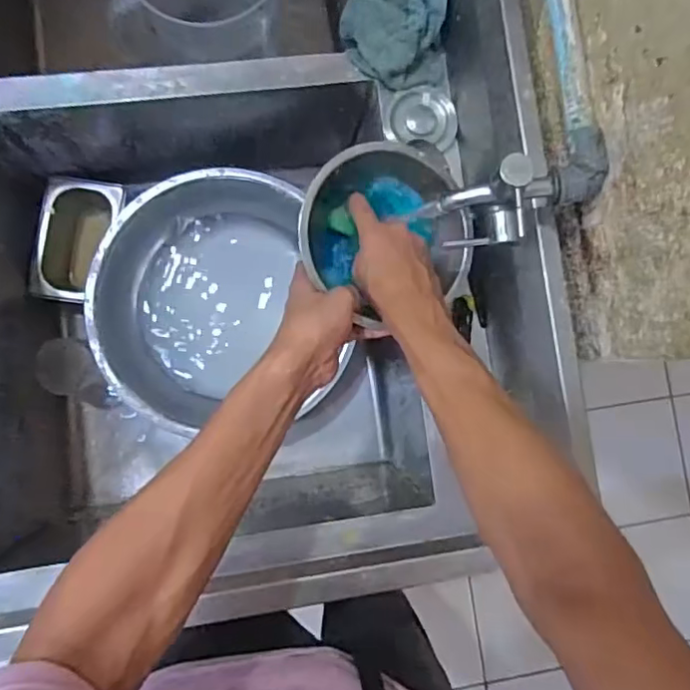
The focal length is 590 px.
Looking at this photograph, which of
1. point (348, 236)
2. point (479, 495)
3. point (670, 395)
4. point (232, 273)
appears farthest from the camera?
point (670, 395)

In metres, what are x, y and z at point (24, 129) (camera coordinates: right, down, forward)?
(-0.404, -0.273, 0.728)

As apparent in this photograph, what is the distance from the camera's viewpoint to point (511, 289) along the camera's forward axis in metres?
0.596

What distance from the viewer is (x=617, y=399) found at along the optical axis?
164.0 cm

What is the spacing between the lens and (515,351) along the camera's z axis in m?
0.618

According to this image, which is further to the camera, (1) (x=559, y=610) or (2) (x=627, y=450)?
(2) (x=627, y=450)

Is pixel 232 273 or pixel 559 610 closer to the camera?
pixel 559 610

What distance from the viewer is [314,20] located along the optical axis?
1.022 metres

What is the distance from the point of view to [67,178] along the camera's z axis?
849 millimetres

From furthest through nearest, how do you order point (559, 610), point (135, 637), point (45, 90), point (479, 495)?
point (45, 90)
point (479, 495)
point (135, 637)
point (559, 610)

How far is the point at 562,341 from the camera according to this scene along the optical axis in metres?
0.545

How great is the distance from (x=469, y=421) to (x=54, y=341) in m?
0.662

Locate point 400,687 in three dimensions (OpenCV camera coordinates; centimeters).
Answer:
(5.3, 32.3, 58.9)

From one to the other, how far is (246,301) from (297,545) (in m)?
0.500

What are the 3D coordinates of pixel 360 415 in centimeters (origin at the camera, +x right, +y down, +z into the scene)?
(2.5, 11.2, 98.1)

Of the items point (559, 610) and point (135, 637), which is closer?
point (559, 610)

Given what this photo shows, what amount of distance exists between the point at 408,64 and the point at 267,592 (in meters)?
0.597

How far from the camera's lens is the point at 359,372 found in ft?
3.233

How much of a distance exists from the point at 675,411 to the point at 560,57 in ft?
4.695

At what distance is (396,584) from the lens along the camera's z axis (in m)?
0.632

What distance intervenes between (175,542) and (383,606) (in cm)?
51.0

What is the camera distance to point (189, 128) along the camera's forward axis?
32.99 inches

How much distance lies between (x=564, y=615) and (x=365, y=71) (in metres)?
0.598
